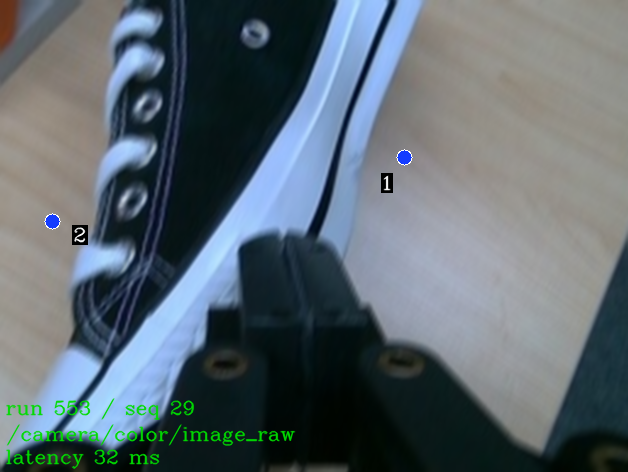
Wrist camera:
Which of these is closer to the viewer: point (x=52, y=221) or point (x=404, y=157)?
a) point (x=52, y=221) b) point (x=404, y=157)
a) point (x=52, y=221)
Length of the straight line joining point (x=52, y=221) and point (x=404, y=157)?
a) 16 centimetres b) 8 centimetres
a) 16 centimetres
